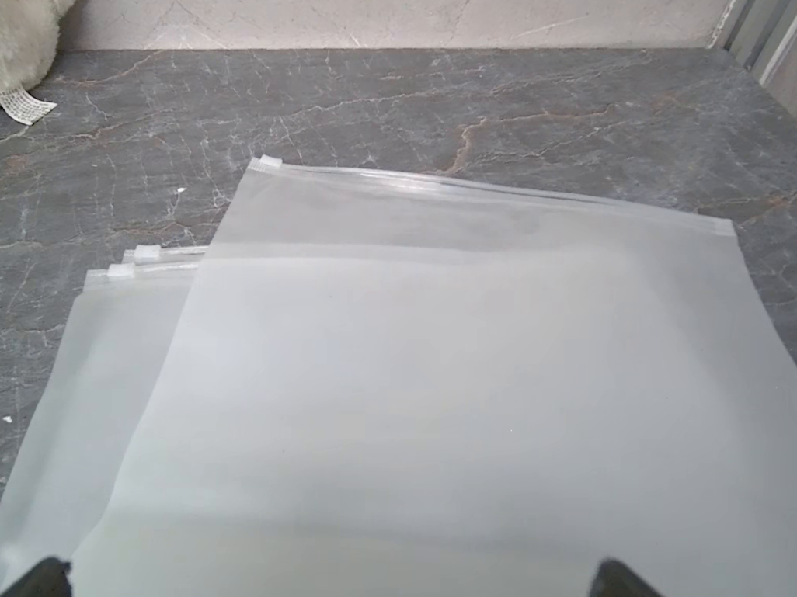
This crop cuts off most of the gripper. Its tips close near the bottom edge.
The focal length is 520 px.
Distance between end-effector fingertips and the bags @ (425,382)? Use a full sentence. The gap from the gripper tips to the bags @ (425,382) is around 11.0 cm.
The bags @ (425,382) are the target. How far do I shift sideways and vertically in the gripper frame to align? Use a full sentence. To center the bags @ (425,382) on the tool axis, the gripper moves 3.2 cm right and 3.3 cm down.
